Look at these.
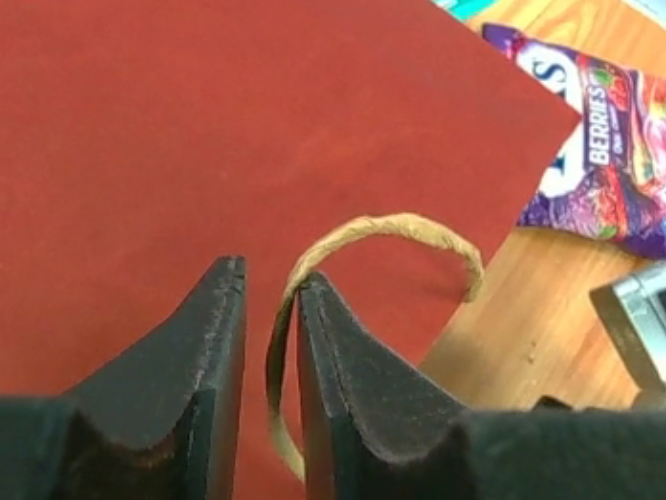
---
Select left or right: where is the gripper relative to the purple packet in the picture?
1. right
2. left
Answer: 2. left
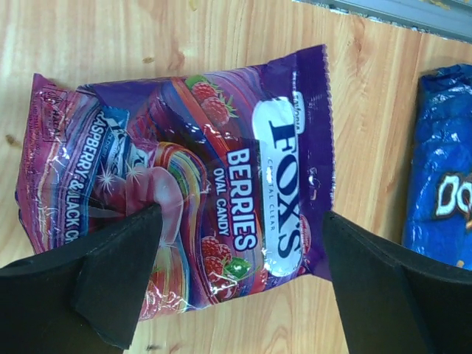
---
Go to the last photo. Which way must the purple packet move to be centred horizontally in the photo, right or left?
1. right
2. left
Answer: 1. right
